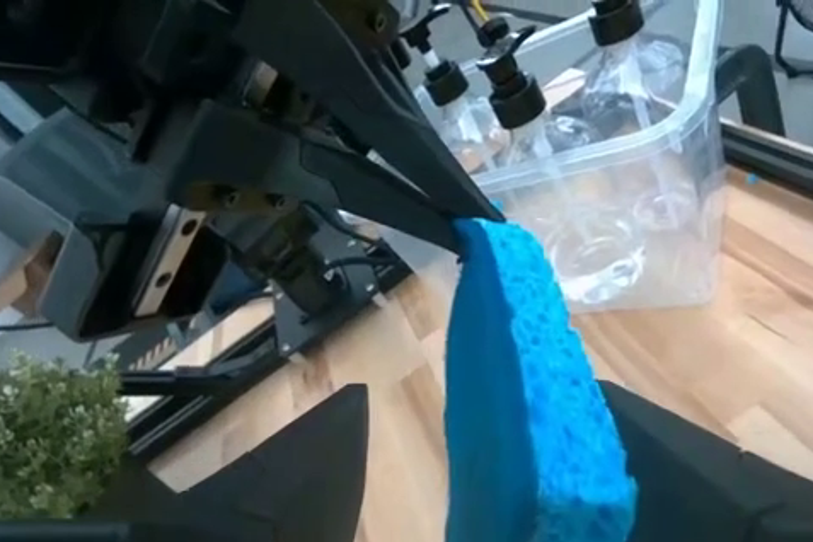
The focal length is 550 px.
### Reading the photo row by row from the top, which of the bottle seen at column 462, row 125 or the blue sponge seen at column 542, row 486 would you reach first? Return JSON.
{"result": "the bottle"}

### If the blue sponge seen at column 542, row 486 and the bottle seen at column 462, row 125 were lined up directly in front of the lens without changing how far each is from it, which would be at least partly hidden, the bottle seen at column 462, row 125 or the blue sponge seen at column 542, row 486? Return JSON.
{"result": "the bottle"}

